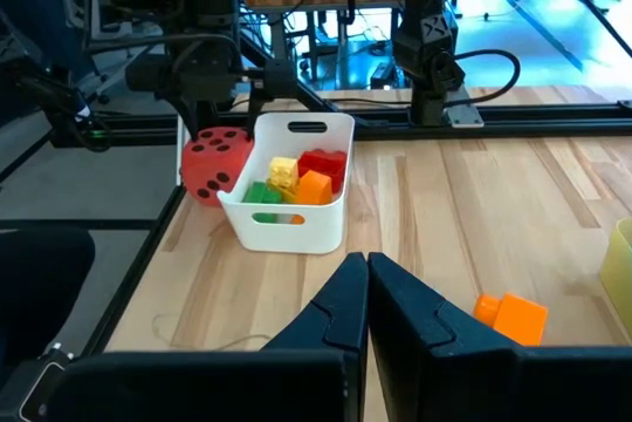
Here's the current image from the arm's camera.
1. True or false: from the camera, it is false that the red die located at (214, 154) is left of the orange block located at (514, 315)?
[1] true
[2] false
[2] false
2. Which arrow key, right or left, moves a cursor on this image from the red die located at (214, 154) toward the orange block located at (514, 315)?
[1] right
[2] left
[1] right
